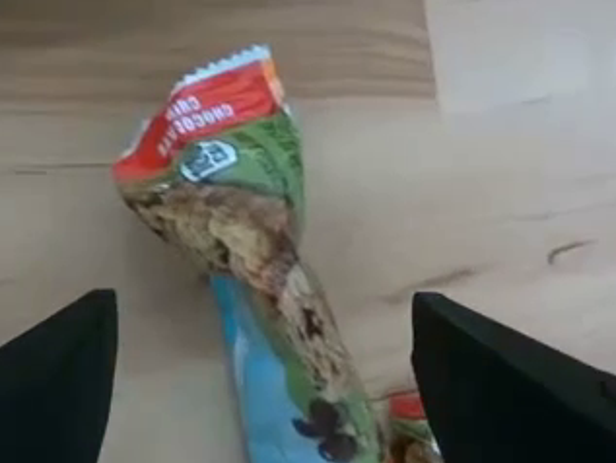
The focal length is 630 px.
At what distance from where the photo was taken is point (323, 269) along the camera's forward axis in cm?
14.6

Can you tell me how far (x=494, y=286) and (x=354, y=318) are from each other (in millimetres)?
35

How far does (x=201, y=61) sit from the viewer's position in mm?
133

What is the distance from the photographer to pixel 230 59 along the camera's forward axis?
123 mm

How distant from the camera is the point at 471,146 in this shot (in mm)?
153

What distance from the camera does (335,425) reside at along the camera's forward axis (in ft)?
0.400

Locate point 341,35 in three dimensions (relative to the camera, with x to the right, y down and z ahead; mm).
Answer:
(7, -44, 142)

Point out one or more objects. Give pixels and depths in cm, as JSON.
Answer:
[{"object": "red-and-blue granola bar", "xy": [261, 341], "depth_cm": 12.1}]

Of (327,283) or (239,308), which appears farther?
(327,283)

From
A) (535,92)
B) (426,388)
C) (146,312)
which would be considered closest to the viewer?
(426,388)

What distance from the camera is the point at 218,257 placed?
111 mm

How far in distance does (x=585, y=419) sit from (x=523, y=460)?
0.044ft

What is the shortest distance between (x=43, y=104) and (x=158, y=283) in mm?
46

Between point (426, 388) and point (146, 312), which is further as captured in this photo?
point (146, 312)

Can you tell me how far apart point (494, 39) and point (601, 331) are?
0.076m

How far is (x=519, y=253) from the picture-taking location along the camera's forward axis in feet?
0.524

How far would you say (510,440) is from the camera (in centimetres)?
8.3

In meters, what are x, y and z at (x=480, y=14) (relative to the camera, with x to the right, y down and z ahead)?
(0.039, -0.050, 0.150)
